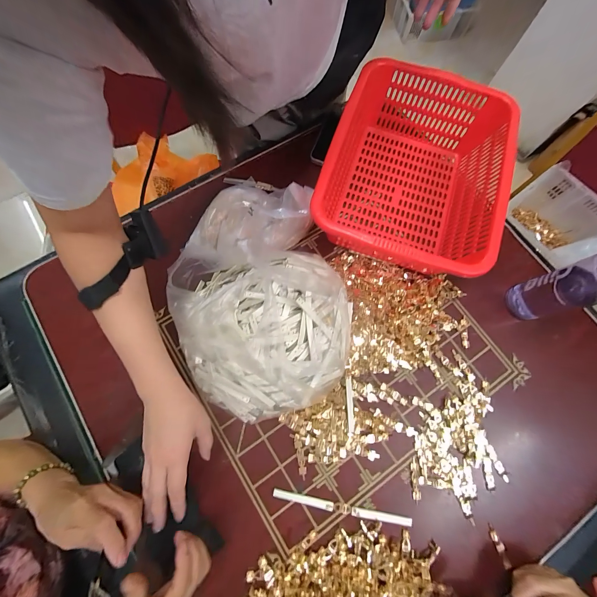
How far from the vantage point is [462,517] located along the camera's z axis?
0.43 meters

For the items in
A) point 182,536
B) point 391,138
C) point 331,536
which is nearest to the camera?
point 182,536

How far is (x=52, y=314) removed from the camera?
49.6 centimetres

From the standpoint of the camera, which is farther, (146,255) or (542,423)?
(542,423)

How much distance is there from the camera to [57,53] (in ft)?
0.59

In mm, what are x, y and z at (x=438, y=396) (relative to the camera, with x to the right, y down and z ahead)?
(247, 173, 479)

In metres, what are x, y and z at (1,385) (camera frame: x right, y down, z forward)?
(-1.147, 0.337, 1.049)

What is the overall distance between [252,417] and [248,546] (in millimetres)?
199

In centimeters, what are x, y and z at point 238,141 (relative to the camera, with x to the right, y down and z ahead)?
(-14.3, -37.5, 64.9)

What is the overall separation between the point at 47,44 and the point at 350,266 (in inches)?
17.49

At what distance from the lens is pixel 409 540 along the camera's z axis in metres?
0.42

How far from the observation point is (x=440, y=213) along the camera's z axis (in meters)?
0.57

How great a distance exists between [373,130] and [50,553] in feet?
3.58

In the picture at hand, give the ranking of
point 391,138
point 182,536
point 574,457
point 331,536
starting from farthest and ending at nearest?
point 391,138 → point 574,457 → point 331,536 → point 182,536

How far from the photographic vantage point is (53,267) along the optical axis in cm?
51.5

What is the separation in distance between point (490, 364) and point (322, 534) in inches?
15.96

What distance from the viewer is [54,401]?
1.513 ft

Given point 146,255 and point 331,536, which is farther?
point 331,536

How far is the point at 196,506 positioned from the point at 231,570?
0.11m

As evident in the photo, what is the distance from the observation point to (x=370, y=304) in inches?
19.10

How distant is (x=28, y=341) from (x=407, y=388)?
2.256 ft

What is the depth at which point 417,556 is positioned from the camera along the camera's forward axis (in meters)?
0.41

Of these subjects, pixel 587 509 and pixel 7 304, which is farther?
pixel 7 304
